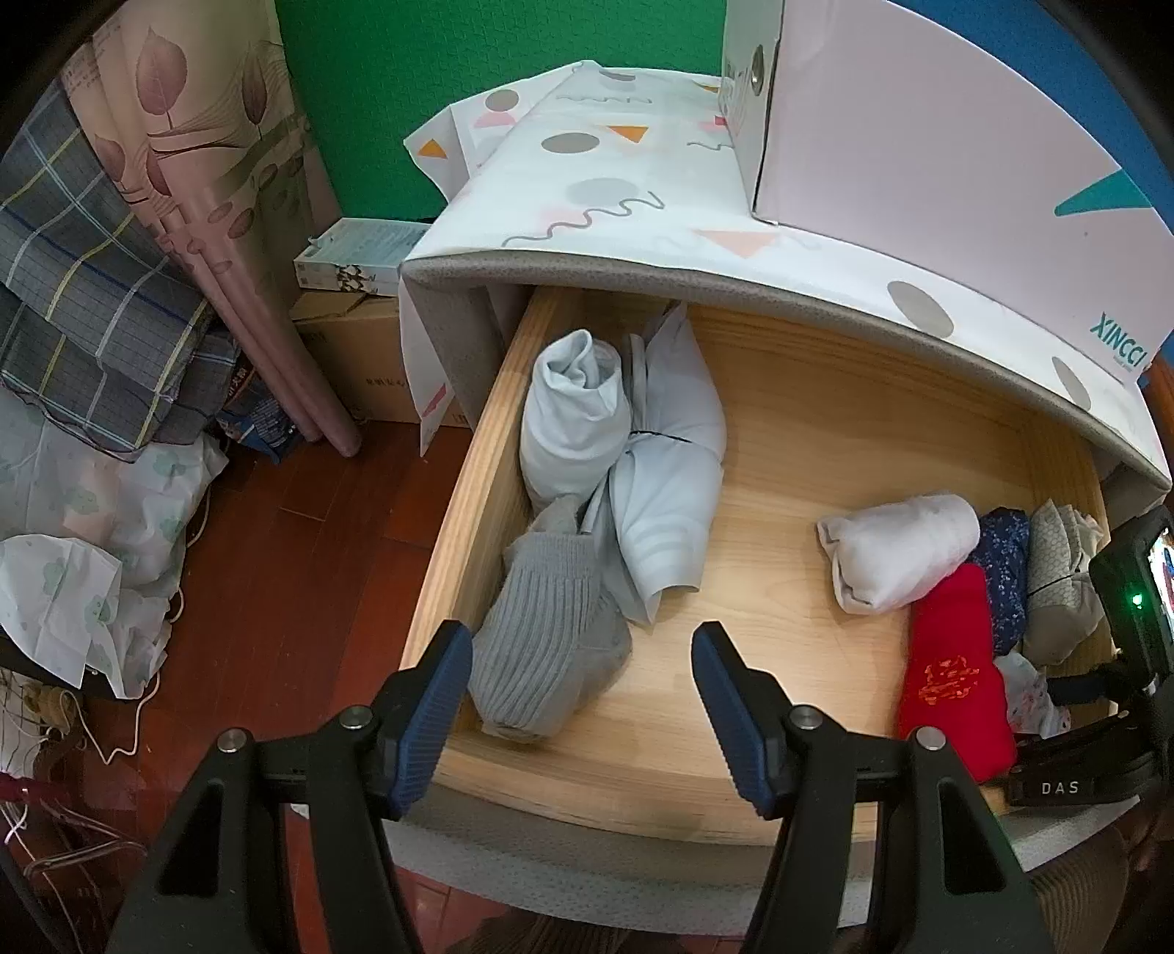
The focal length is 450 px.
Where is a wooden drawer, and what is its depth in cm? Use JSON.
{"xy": [808, 412], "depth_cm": 27.0}
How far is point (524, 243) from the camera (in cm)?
14.3
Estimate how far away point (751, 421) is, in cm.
26.9
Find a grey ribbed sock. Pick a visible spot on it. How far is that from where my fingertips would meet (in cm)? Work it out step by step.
Where the fingertips would meet: pixel (579, 623), depth ≈ 13.1 cm
Grey ribbed sock: pixel (544, 646), depth ≈ 16.3 cm
Forward = object depth - fingertip depth = 16.3 - 13.1 = 3.2 cm
Right of the fingertips ≈ -1.3 cm
Down from the fingertips ≈ 1.8 cm
Total distance = sqrt(forward^2 + right^2 + down^2) = sqrt(3.2^2 + (-1.3)^2 + 1.8^2) = 3.9 cm
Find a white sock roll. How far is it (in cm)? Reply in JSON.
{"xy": [896, 551], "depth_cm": 18.6}
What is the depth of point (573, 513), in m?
0.193
